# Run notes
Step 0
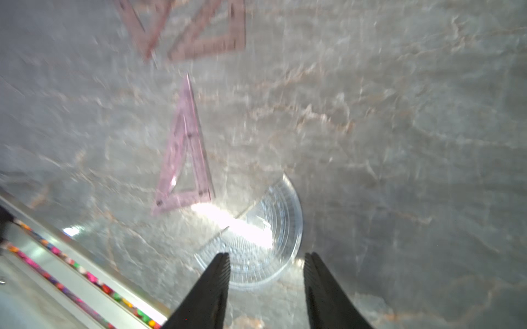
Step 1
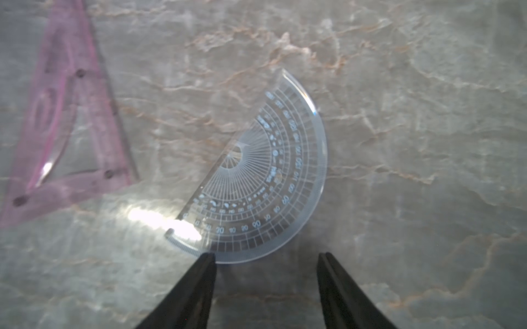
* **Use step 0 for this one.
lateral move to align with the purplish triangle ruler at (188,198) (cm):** 7 to the left
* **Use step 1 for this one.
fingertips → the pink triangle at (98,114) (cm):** 11
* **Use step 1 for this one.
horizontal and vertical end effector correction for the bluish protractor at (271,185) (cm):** 0 to the right; 3 up
